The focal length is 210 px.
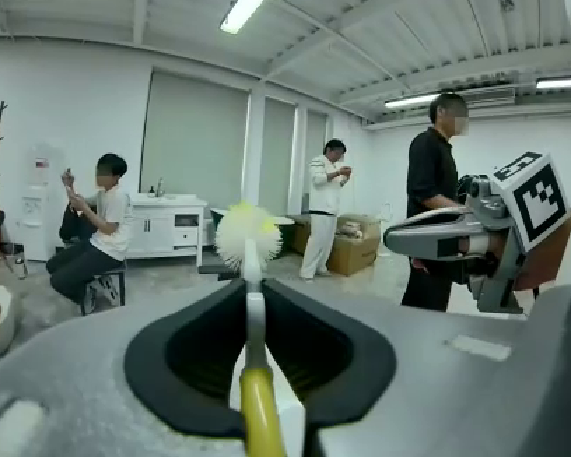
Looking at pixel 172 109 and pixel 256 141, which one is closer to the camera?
pixel 172 109

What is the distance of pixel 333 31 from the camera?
153.7cm

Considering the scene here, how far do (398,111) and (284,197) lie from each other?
339.8 centimetres

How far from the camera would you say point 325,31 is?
1.703 metres

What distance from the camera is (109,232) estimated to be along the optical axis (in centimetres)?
123.6

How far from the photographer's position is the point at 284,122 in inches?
135.74

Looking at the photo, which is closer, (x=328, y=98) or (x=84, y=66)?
(x=84, y=66)

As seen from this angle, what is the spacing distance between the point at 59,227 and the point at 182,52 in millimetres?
2752

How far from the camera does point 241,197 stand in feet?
10.878

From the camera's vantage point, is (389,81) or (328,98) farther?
(328,98)

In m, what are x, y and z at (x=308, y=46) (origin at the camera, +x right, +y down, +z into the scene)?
(0.364, -2.119, 1.939)

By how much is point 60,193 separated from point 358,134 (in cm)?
575.5

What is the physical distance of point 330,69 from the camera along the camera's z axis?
8.842 ft

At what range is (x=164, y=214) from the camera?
82.81 inches

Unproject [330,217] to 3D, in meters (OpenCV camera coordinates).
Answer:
(0.548, -0.126, 2.580)

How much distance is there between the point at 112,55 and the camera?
1.495 metres

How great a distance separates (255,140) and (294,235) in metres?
1.636

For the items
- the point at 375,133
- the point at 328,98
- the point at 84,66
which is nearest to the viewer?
the point at 84,66

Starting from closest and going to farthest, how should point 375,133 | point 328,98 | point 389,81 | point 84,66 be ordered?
point 84,66, point 389,81, point 328,98, point 375,133

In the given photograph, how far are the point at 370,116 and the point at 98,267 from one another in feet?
18.037

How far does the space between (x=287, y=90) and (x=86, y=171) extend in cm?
342.9

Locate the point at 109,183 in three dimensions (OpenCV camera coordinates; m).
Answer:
(-1.283, -0.271, 1.206)

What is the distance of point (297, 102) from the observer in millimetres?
3430
